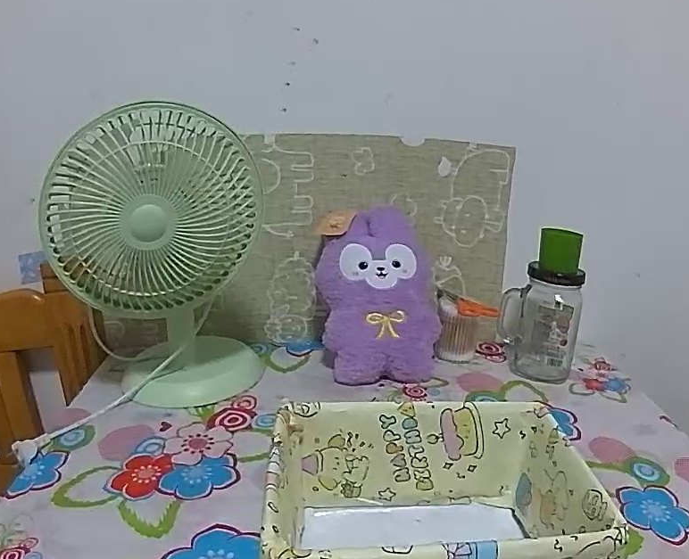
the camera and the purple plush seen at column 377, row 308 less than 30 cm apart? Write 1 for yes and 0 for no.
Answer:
0
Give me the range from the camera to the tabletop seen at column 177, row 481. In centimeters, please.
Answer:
It's roughly 43.5 cm from the lens.
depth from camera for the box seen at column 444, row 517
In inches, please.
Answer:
Roughly 14.7 in.
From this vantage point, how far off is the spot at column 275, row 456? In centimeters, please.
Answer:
It's about 30.5 cm away.
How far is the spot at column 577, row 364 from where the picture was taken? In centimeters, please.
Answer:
Somewhere near 70.0 cm.
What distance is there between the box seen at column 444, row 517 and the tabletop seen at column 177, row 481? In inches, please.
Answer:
Close to 9.1 in.
